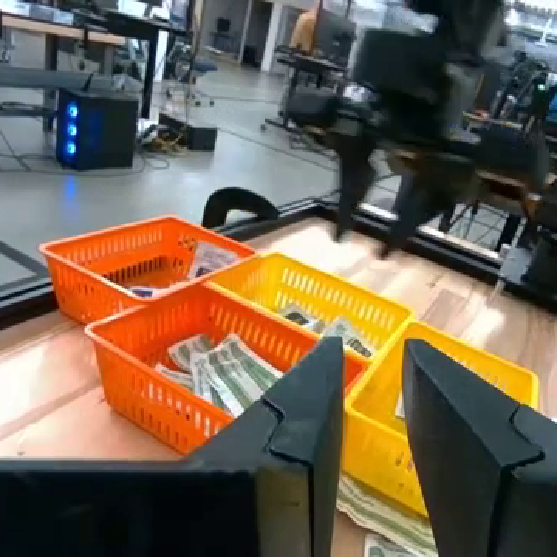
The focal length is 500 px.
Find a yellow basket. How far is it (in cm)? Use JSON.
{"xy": [376, 441], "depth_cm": 29.8}
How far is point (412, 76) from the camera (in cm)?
29.6
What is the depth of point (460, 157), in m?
0.323
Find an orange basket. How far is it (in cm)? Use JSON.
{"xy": [138, 254], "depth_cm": 48.0}
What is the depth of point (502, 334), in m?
0.558
